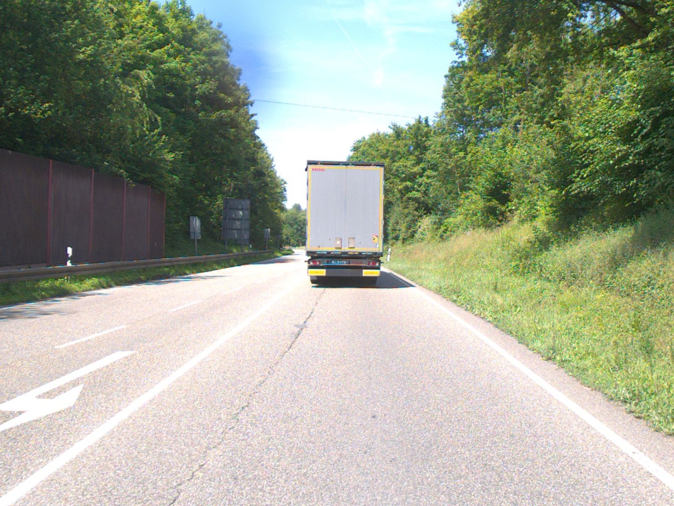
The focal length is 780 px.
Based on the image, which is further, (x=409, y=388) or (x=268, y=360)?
(x=268, y=360)

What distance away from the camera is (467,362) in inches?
388

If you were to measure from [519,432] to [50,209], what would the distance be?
24856 mm

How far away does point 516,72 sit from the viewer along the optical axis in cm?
5541

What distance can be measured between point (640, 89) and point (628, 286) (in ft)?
22.6

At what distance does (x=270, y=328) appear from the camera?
13.5m

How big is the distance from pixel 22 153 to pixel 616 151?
2097cm

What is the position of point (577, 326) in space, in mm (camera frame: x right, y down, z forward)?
(3886, 1132, 12446)

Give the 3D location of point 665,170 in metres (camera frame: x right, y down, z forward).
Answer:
(7.50, -1.80, 17.41)

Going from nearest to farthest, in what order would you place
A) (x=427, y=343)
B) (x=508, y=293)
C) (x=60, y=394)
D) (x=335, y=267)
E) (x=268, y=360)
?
(x=60, y=394) → (x=268, y=360) → (x=427, y=343) → (x=508, y=293) → (x=335, y=267)

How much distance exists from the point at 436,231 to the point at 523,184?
24.8 metres

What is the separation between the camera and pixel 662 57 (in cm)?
1853

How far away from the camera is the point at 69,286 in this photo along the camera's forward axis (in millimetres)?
23979

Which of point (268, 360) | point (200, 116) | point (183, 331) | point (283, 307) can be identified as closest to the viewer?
point (268, 360)

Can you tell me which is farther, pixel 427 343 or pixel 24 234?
pixel 24 234

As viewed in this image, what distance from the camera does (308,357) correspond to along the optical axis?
10.2m

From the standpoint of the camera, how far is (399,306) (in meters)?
18.3

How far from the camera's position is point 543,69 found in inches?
960

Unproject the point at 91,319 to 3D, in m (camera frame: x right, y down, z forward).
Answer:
(-4.78, 1.23, 15.61)

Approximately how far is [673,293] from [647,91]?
8047mm

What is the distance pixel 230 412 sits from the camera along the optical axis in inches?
274

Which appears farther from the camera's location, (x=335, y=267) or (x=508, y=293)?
(x=335, y=267)

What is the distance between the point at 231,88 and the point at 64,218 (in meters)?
29.2
